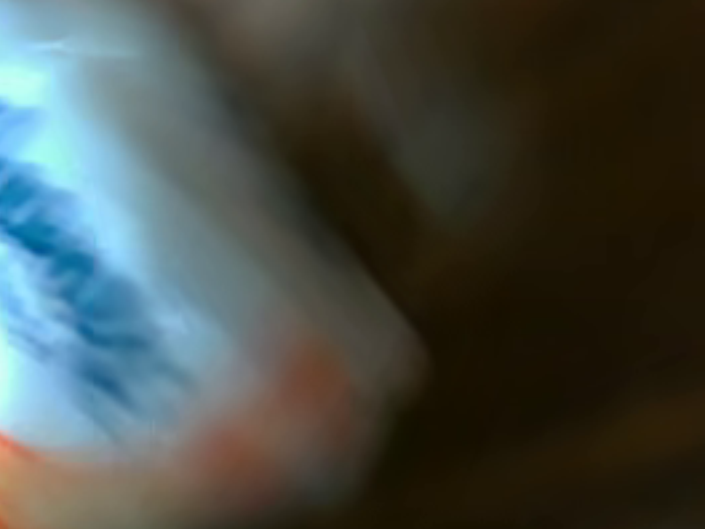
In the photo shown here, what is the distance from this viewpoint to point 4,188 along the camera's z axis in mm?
69

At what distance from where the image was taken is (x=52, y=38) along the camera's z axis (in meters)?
0.076

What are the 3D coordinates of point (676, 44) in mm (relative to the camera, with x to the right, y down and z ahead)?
(24, -17, 73)

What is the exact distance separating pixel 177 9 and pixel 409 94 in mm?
23

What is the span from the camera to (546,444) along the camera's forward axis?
8.4 cm

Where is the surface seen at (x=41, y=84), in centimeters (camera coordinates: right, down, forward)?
(-2.6, -1.6, 7.1)

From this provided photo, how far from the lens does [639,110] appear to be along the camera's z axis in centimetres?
7.5

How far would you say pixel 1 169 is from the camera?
0.069 metres

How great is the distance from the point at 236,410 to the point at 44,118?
0.030 meters

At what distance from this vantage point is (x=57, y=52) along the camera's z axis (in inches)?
2.98

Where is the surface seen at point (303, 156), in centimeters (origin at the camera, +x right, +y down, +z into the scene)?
(-0.5, -1.0, 8.1)

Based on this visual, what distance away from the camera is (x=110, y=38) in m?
0.078

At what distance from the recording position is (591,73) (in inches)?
2.94

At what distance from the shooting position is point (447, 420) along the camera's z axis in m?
0.085
